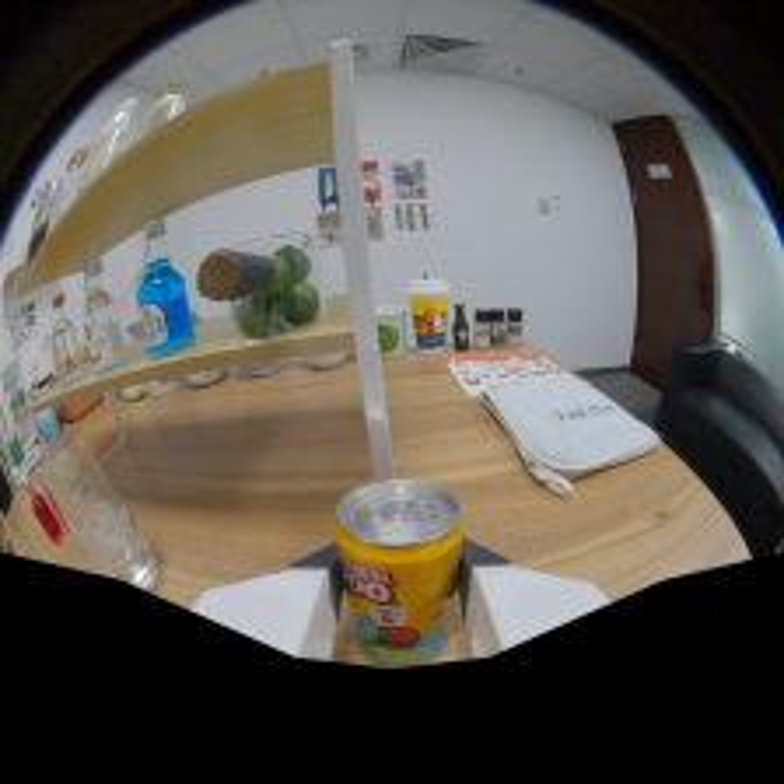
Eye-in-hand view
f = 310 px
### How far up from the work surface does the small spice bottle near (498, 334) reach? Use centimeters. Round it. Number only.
8

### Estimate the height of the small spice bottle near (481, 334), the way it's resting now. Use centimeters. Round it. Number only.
8

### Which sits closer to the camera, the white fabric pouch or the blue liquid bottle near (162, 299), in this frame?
blue liquid bottle

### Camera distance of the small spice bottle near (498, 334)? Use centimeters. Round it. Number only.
61

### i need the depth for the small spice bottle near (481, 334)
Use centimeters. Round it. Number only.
61

